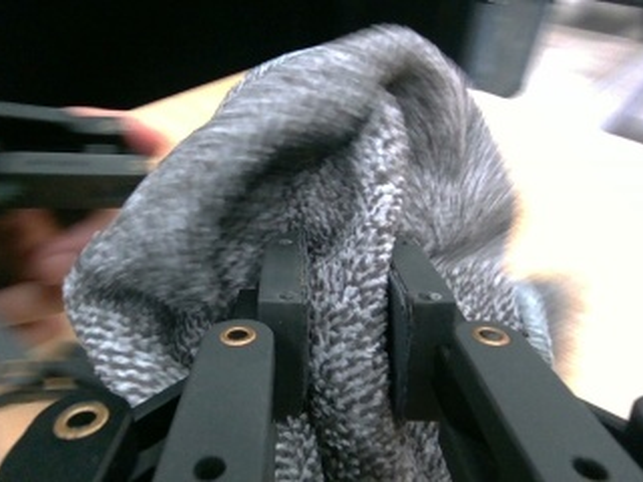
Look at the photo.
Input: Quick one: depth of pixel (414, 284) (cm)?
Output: I'd estimate 8.1 cm.
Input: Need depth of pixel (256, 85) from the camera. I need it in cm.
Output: I'd say 9.8 cm.
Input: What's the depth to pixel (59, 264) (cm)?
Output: It's roughly 17.1 cm from the lens.
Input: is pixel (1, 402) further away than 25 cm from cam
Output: No
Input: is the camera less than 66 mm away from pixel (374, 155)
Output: No
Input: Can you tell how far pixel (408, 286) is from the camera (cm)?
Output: Close to 8.0 cm.
